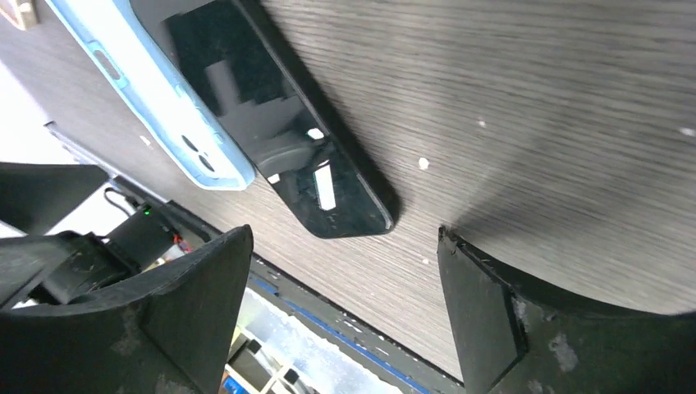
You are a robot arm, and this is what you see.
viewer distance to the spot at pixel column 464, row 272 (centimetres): 11
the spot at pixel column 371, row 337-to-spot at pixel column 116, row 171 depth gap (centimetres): 17
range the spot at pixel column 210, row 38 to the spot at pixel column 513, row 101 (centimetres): 12
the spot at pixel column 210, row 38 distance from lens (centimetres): 14
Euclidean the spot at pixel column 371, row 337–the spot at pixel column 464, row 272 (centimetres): 22
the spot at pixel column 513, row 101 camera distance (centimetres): 9
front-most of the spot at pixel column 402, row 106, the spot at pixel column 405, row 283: spot at pixel column 402, row 106
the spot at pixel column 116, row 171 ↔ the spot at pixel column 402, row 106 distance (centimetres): 49
